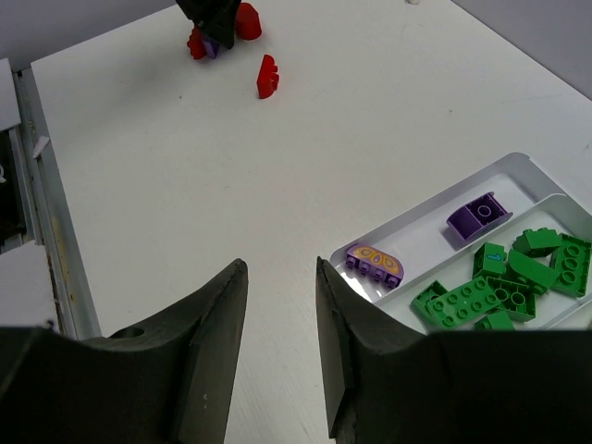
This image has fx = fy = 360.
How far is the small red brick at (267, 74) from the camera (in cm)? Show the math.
Physical size ≈ 6.4 cm
Edges: (267, 55), (267, 97)
Size in the image = 97 - 55 = 42 px
Depth = focal length · physical size / size in the image = 360 · 6.4 / 42 = 54.9 cm
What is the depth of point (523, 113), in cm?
49.4
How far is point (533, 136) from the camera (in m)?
0.47
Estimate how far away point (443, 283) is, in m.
0.39
